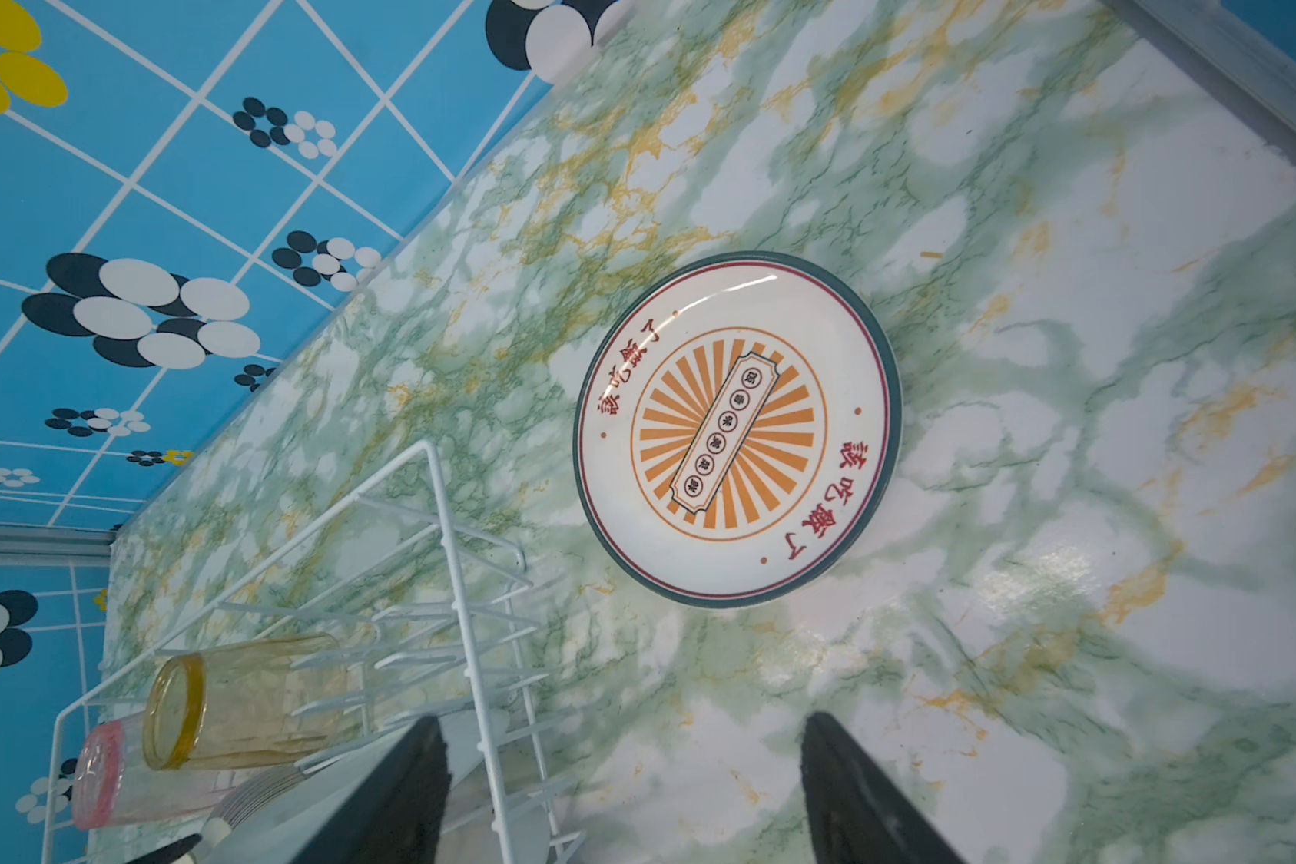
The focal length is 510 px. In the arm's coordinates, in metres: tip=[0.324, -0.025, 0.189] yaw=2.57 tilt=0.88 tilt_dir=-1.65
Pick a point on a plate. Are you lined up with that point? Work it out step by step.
Plate: pixel (741, 398)
Spot straight below the gripper: (804, 656)
Error right in the picture ≈ -0.018 m
Error up in the picture ≈ 0.123 m
Picture right, in the arm's axes = (cos(yaw), sin(yaw)) = (cos(2.57), sin(2.57)) = (-0.841, 0.541)
Picture up, in the arm's axes = (-sin(yaw), cos(yaw)) = (-0.541, -0.841)
Move = error right × picture right + error up × picture up = -0.018 × (-0.841, 0.541) + 0.123 × (-0.541, -0.841) = (-0.051, -0.113) m
Target = tip + move = (0.324, -0.025) + (-0.051, -0.113) = (0.273, -0.138) m
Distance to move = √((-0.051)² + (-0.113)²) = 0.124 m
Lined up (within 0.02 m)? 0.124 ≥ 0.02, so no
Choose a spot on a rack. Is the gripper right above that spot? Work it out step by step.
Rack: pixel (413, 670)
Spot straight below the gripper: (804, 656)
Error right in the picture ≈ -0.282 m
Error up in the picture ≈ -0.021 m
Picture right, in the arm's axes = (cos(yaw), sin(yaw)) = (cos(2.57), sin(2.57)) = (-0.841, 0.541)
Picture up, in the arm's axes = (-sin(yaw), cos(yaw)) = (-0.541, -0.841)
Move = error right × picture right + error up × picture up = -0.282 × (-0.841, 0.541) + (-0.021) × (-0.541, -0.841) = (0.249, -0.135) m
Target = tip + move = (0.324, -0.025) + (0.249, -0.135) = (0.573, -0.160) m
Distance to move = √(0.249² + (-0.135)²) = 0.283 m
Lined up (within 0.02 m)? 0.283 ≥ 0.02, so no
